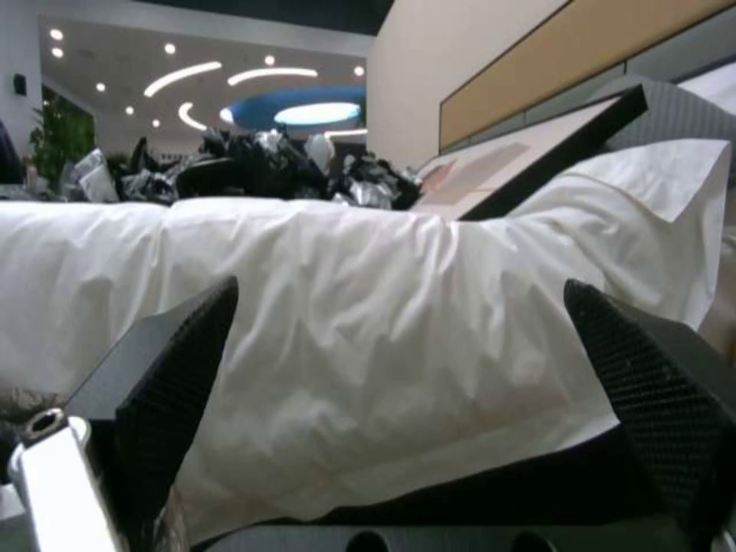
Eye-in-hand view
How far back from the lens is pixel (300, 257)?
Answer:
Approximately 422 mm
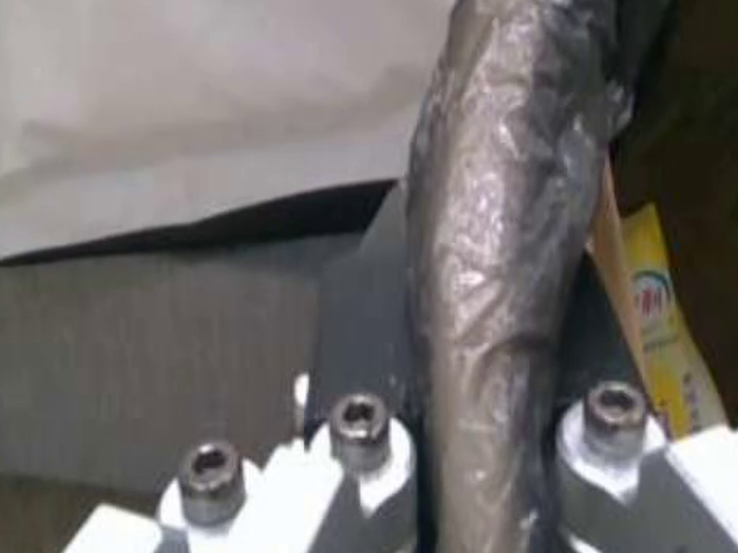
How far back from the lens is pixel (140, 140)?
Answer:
Approximately 320 mm
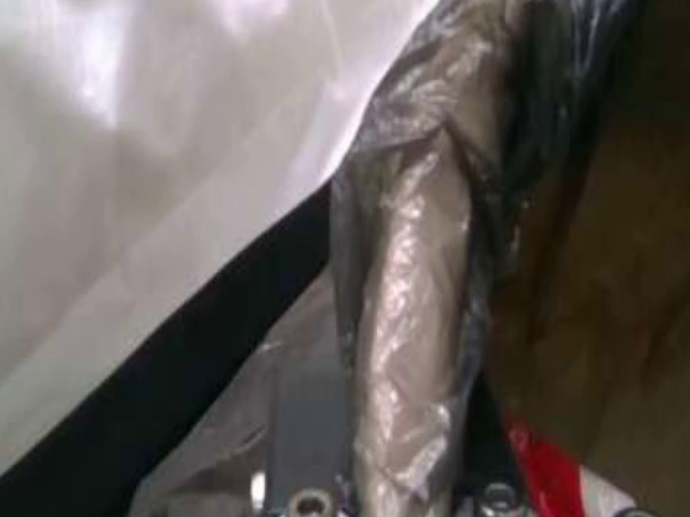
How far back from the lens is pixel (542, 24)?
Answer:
Approximately 131 mm
